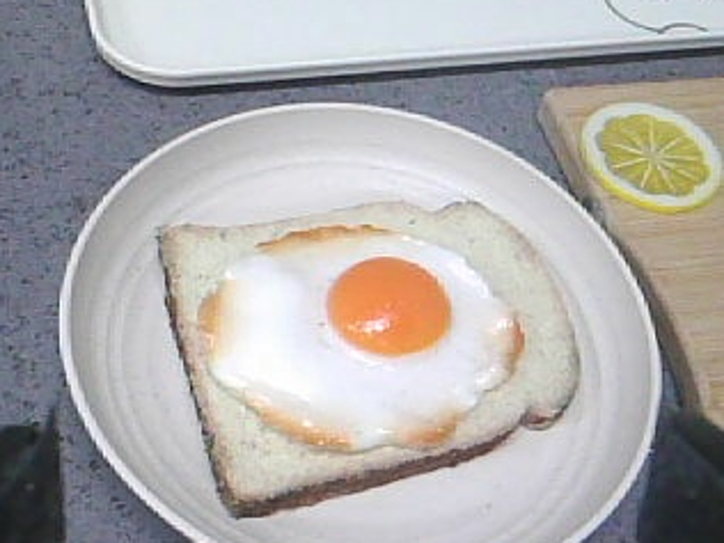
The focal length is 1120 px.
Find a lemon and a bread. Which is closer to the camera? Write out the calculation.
Lemon: pixel (654, 159), depth ≈ 46.3 cm
Bread: pixel (266, 473), depth ≈ 33.7 cm
Depths: 33.7 < 46.3
Answer: bread
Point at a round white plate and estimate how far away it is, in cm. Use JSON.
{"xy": [461, 530], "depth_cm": 35.0}
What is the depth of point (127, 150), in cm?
44.0
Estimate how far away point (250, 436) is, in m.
0.345
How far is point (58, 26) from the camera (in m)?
0.479
